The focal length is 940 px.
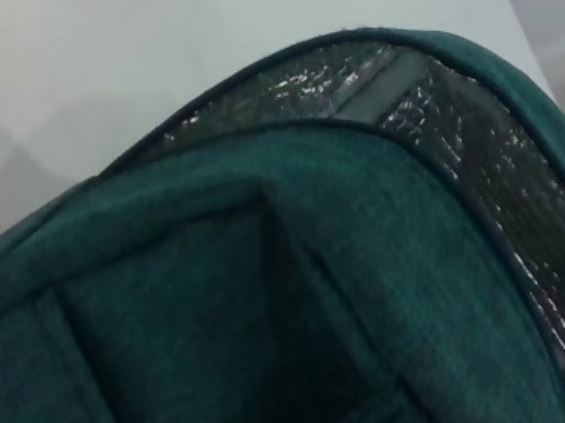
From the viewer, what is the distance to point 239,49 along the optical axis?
18.83 inches

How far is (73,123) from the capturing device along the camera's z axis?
0.363 meters

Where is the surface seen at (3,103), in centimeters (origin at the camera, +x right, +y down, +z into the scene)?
(-10.1, -3.9, 33.8)

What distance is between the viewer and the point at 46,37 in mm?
368

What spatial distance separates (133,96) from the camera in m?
0.398

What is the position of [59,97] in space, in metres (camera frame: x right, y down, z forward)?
(-0.087, -0.044, 0.362)

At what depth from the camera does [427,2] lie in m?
0.705

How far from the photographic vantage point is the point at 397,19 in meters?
0.650

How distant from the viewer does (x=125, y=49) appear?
15.93 inches

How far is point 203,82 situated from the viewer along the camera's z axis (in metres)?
0.444

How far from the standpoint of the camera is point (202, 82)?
44.2 cm
